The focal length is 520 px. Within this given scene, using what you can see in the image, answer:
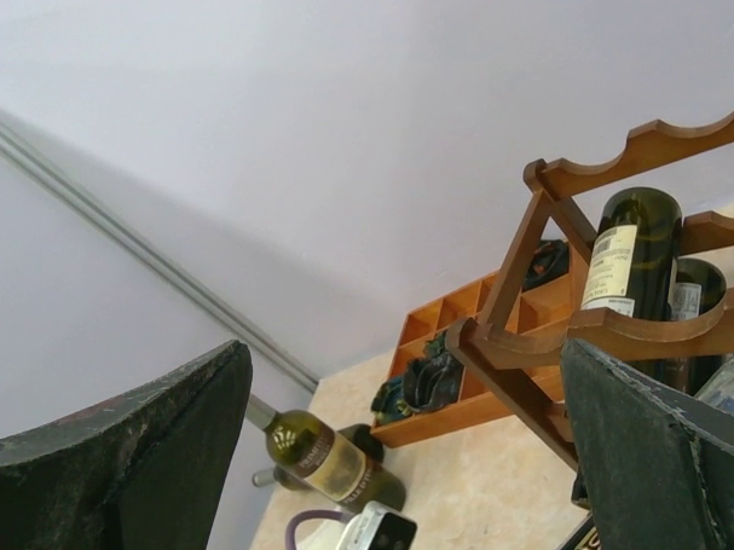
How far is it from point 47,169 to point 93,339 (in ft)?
1.037

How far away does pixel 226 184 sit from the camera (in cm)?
90.5

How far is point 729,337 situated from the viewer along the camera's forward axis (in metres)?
0.263

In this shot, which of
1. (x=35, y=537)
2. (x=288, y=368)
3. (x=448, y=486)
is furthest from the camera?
(x=288, y=368)

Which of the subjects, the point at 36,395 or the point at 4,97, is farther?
the point at 4,97

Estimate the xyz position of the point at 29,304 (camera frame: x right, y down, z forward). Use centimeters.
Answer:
(-53.6, 4.7, 88.6)

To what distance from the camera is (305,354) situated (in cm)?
115.3

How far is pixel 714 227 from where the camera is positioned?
45.1cm

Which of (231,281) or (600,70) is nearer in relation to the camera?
(600,70)

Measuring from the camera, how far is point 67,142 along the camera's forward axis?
0.942m

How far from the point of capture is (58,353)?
88.4 centimetres

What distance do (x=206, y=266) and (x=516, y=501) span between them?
72.7 cm

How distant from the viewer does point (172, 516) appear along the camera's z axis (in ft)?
0.339

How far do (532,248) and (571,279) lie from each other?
272 millimetres

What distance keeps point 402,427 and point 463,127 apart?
43.9 centimetres

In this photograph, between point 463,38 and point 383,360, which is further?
point 383,360

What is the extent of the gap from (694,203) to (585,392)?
0.696m

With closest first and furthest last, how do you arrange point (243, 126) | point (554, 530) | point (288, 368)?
point (554, 530)
point (243, 126)
point (288, 368)

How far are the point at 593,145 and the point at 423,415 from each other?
43.9 centimetres

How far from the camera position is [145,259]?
1048mm

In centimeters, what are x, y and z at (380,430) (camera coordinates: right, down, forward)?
(2.1, 23.5, 78.7)

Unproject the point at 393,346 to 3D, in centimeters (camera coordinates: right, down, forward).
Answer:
(5.5, 14.1, 103.8)

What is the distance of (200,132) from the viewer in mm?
852
